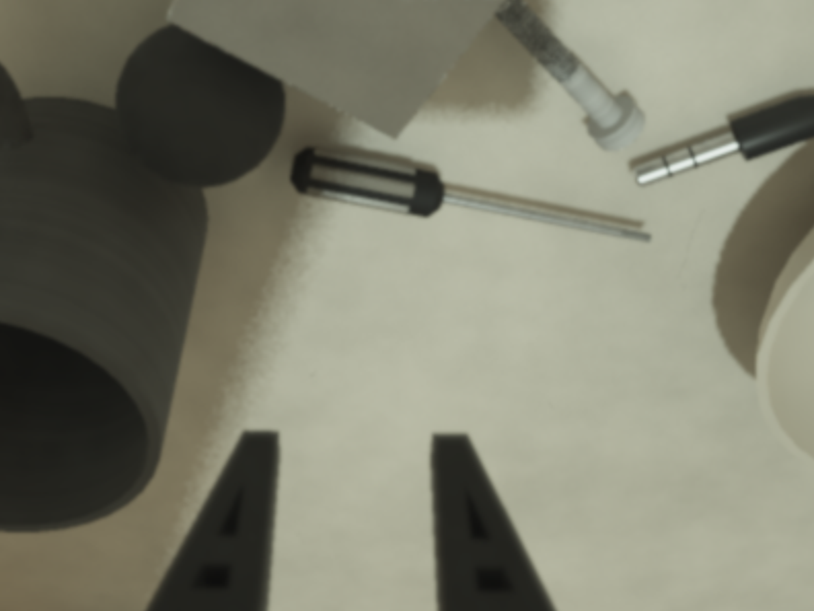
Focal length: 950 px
Input: The ball sits on which side of the fingers, left or right? Reply in plain English.
Output: Left.
Input: right shift needed to reach the mug? Yes or no?
Output: no
Input: teleop check: sideways distance from claw to the plug? Reply in plain English.
Output: Roughly 4.2 in to the right.
